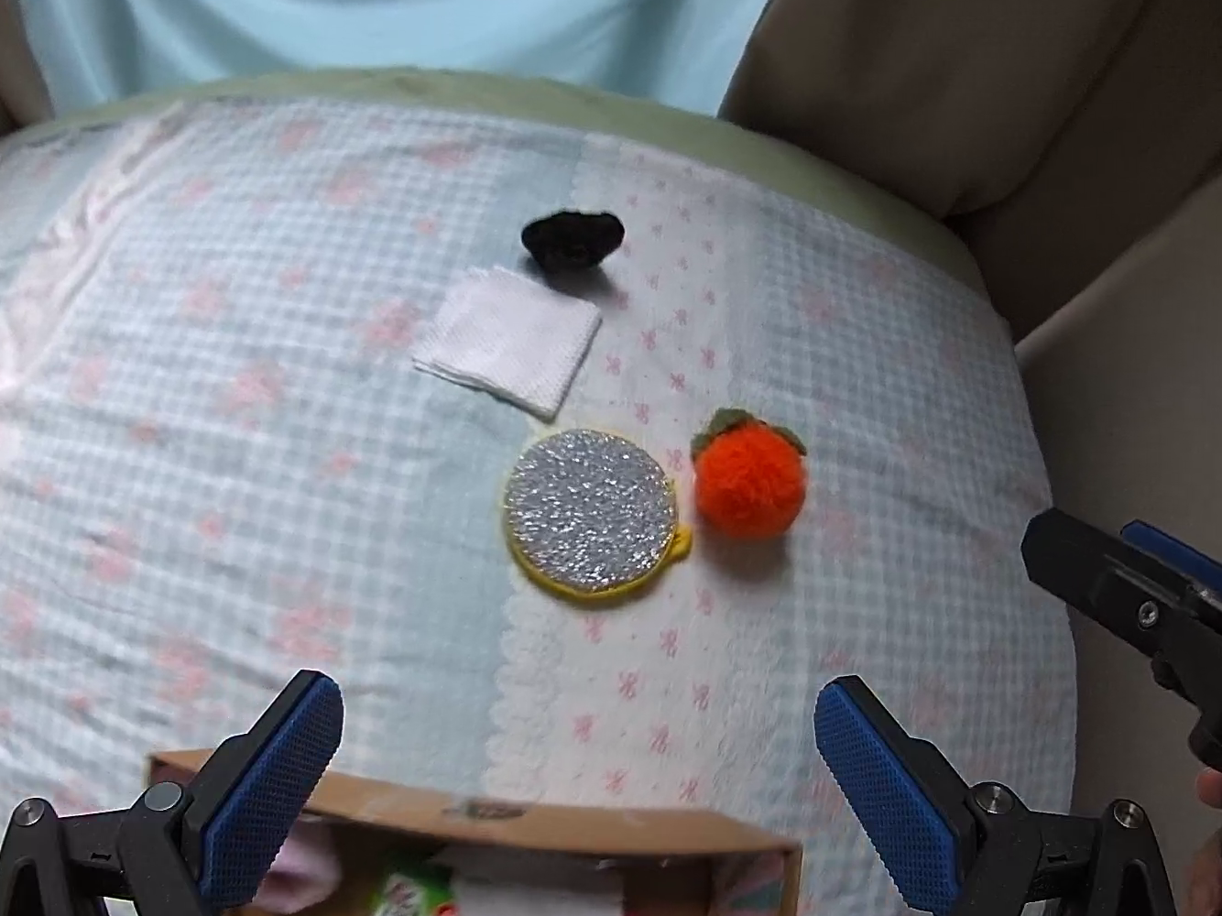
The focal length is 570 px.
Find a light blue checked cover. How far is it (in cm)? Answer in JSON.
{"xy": [124, 471], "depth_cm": 30.6}
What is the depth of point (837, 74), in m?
0.444
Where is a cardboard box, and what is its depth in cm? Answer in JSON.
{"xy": [728, 833], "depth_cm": 24.8}
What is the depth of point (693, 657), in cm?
34.7
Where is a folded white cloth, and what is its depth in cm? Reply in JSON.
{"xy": [510, 340], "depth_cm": 38.3}
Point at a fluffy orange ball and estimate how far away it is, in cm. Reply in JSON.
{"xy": [748, 482], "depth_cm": 32.6}
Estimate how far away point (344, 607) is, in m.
0.318
